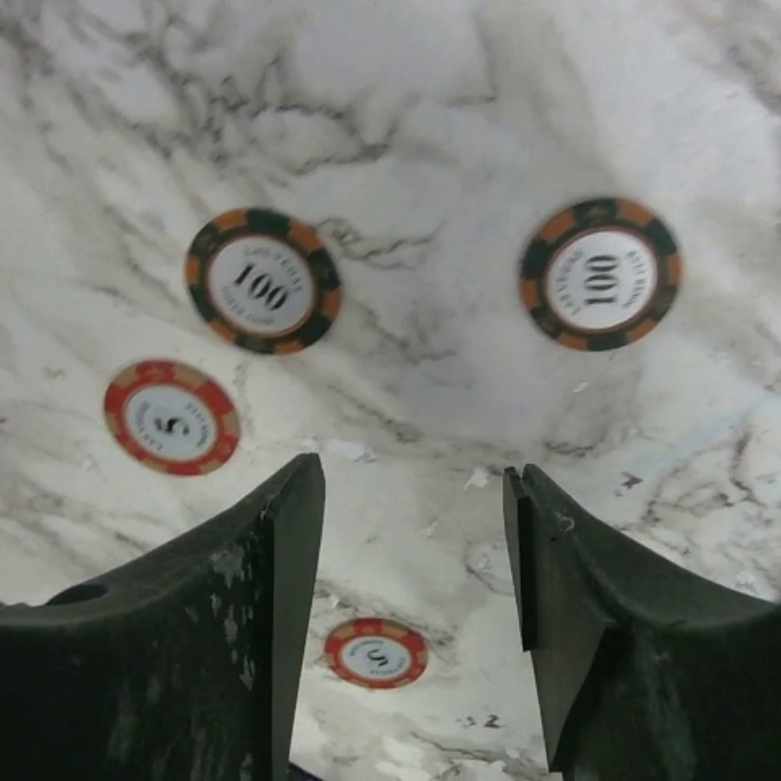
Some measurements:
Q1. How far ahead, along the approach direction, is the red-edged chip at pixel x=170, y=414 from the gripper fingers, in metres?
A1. 0.037 metres

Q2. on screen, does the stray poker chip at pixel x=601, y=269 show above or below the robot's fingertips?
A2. above

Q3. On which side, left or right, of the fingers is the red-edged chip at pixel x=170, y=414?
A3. left

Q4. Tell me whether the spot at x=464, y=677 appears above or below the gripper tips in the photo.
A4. below

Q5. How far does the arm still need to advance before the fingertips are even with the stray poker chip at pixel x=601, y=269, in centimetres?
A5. 4.5 centimetres

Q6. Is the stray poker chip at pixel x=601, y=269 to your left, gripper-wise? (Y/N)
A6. N

